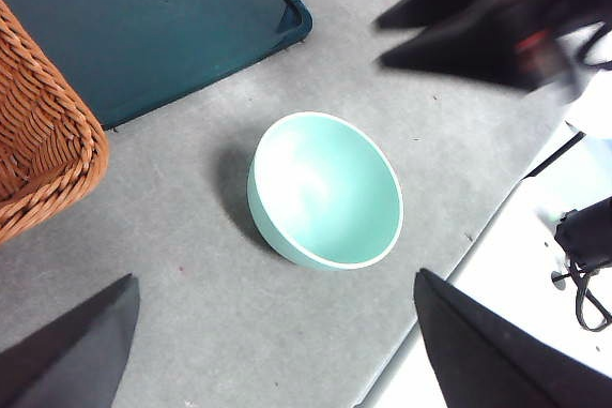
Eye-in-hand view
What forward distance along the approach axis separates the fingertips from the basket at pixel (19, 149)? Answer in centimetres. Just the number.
17.7
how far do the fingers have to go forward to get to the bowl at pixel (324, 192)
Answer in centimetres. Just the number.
27.2
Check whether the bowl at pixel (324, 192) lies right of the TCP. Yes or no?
Yes
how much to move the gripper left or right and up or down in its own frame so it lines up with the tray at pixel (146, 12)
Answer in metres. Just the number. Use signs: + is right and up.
[-0.111, 0.051]
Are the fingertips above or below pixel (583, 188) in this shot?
Below
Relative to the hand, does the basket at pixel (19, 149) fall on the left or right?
left
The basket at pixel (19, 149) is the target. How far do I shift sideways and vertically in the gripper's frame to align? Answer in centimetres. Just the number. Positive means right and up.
[-15.8, -2.2]
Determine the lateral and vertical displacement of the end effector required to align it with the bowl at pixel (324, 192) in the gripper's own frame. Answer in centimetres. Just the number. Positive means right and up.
[3.8, -9.1]
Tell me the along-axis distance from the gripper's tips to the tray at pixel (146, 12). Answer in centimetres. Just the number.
32.0
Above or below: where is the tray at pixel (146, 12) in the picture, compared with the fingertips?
Above
